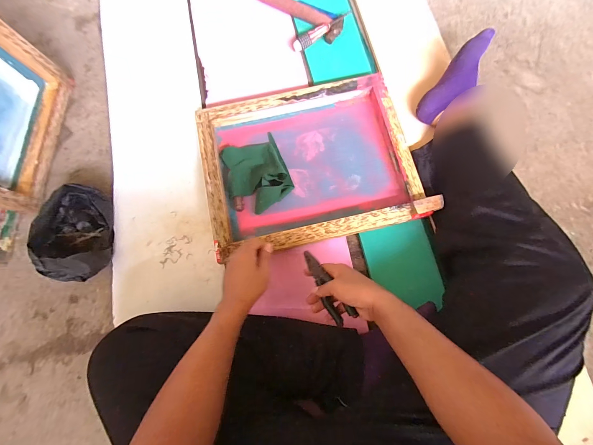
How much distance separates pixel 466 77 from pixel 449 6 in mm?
299

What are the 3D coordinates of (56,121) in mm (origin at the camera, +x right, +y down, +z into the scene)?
(-573, -242, 663)

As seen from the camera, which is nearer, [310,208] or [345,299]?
[345,299]

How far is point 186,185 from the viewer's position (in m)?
0.666

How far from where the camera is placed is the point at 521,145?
27.01 inches

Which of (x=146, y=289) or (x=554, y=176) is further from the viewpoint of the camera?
(x=554, y=176)

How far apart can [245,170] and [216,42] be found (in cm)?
36.6

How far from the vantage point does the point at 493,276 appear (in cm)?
47.6

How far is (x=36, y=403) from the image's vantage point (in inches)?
21.82

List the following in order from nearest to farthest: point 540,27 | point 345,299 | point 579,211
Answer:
point 345,299
point 579,211
point 540,27

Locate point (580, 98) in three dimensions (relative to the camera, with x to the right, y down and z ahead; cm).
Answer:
(72.2, -31.6, 70.7)

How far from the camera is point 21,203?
23.66 inches

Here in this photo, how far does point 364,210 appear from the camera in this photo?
0.651 metres

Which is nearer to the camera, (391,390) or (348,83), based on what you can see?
(391,390)

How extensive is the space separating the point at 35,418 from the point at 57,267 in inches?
12.10

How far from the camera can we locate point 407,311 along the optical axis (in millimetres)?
401

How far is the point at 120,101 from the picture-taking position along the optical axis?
27.24 inches

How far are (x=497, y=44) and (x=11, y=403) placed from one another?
1.415m

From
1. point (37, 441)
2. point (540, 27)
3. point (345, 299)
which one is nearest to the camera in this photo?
point (345, 299)

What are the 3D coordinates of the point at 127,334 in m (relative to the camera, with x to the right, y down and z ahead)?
(-0.286, 0.189, 0.470)

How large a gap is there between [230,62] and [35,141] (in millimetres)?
494

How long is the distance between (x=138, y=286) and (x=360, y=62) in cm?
76.2

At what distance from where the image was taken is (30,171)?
63.3cm
